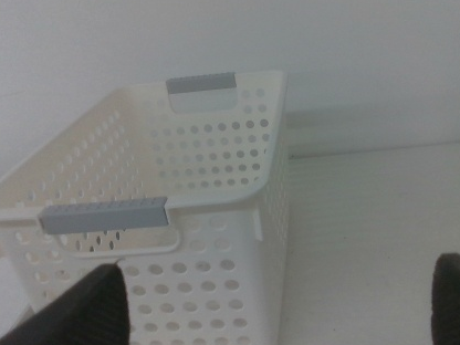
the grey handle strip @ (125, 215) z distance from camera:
26.5 cm
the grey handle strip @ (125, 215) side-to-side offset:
7.8 cm left
